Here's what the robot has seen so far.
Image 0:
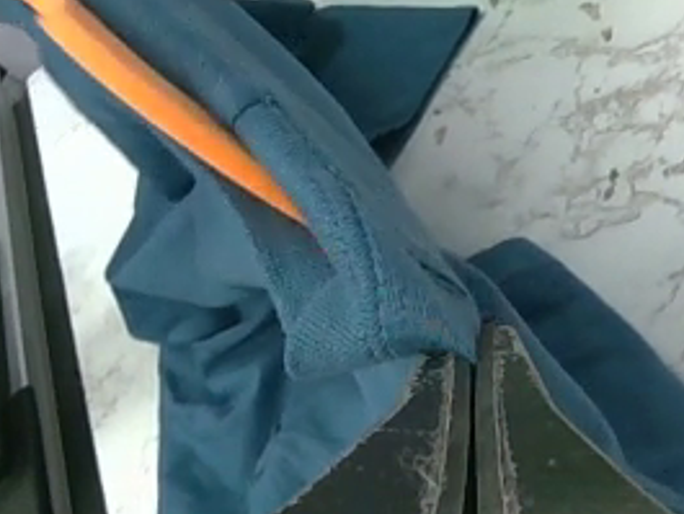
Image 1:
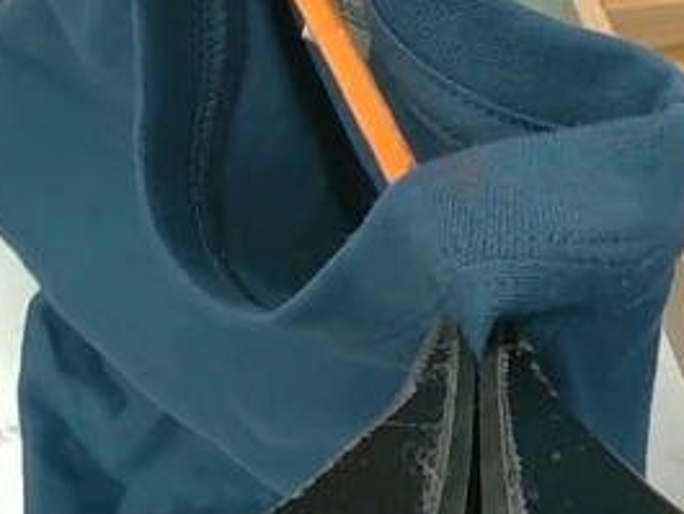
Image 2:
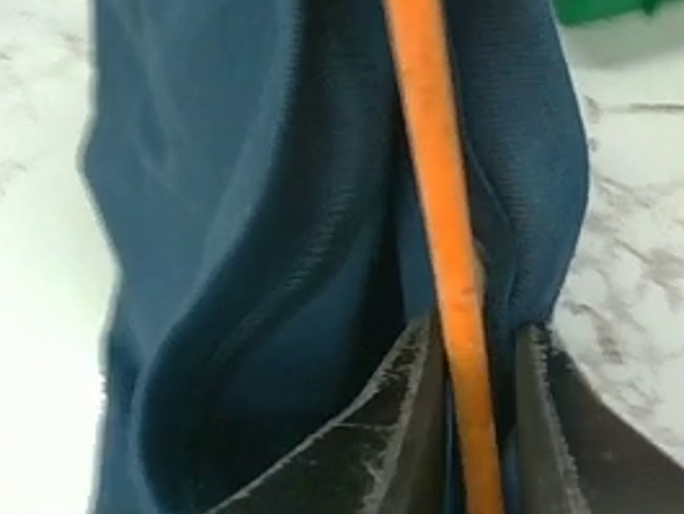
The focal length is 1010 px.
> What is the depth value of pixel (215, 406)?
approximately 0.174 metres
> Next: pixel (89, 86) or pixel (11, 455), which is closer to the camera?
pixel (11, 455)
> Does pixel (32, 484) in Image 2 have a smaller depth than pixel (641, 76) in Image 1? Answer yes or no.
no
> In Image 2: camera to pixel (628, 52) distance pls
approximately 0.539 metres
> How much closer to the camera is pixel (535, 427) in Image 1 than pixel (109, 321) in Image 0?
0.446 metres
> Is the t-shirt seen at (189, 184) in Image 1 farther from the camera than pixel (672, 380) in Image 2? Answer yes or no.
no
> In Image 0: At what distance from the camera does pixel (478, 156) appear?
approximately 0.451 metres
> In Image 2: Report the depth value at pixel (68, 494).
approximately 0.423 metres
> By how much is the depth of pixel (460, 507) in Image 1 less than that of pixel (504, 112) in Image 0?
0.371 metres
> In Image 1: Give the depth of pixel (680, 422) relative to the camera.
approximately 0.494 metres
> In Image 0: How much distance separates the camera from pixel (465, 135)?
approximately 0.464 metres
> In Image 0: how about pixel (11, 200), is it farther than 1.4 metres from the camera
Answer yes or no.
no
